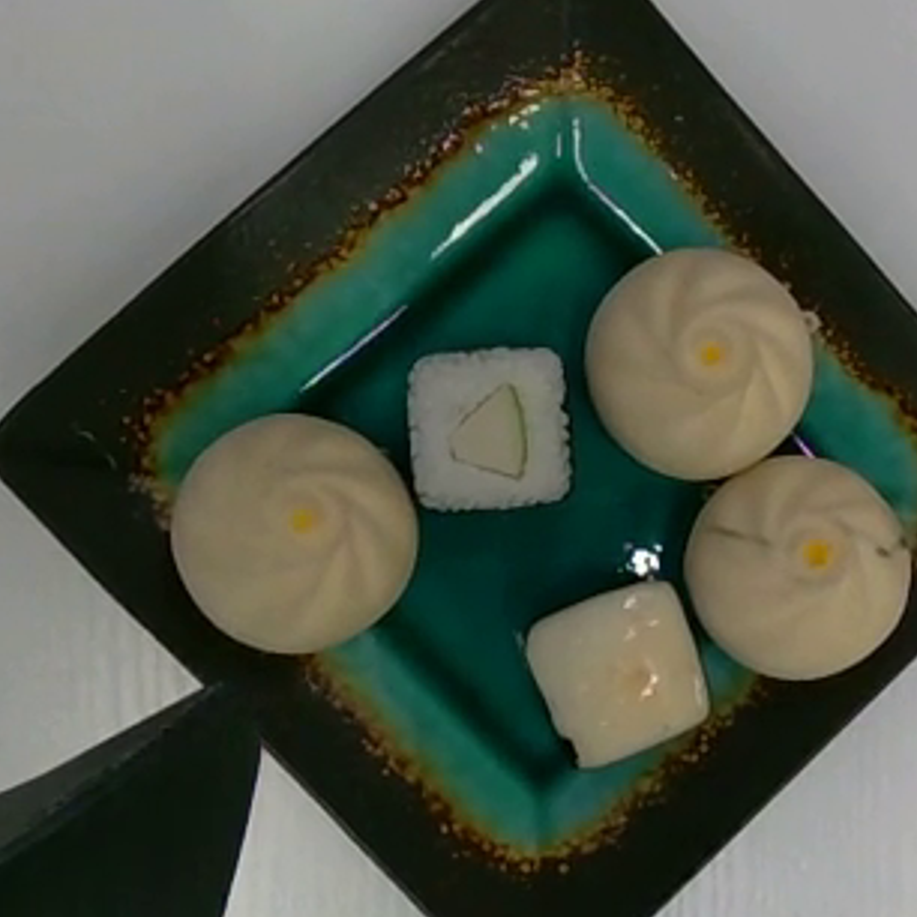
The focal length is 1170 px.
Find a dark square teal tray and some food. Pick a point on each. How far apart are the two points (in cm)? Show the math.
Dark square teal tray: pixel (555, 145), depth ≈ 31.3 cm
Food: pixel (295, 519), depth ≈ 27.2 cm
Offset in the image plane ≈ 11.8 cm
Depth offset = 31.3 - 27.2 = 4.1 cm
Total distance = √(offset in the image plane² + depth offset²) = √(11.8² + 4.1²) = 12.5 cm
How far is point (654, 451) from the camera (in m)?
0.300
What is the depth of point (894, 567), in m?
0.302
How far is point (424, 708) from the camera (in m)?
0.312
